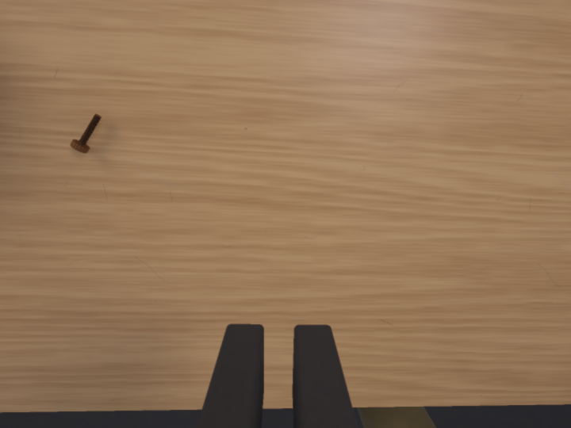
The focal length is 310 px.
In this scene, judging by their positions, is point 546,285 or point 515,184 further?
point 546,285

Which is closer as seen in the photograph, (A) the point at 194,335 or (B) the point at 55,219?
(B) the point at 55,219

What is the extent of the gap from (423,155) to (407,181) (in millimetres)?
24

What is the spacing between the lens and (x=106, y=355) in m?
0.282

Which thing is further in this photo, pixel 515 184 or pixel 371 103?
pixel 515 184

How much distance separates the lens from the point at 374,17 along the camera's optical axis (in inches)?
9.23

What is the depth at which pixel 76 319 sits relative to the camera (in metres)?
0.273

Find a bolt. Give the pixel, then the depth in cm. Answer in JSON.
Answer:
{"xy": [86, 135], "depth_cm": 23.3}

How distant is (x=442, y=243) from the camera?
0.277 meters

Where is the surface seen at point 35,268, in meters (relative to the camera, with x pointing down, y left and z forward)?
(0.045, 0.208, 0.261)

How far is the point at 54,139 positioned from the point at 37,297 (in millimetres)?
134

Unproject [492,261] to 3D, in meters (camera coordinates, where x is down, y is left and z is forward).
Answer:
(0.043, -0.187, 0.284)

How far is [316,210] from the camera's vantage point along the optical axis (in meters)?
0.264

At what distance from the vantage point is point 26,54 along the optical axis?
226 mm

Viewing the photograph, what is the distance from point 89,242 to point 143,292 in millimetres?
61

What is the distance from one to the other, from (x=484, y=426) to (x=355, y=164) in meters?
1.624

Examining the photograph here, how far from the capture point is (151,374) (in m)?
0.289

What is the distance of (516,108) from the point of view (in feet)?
0.838
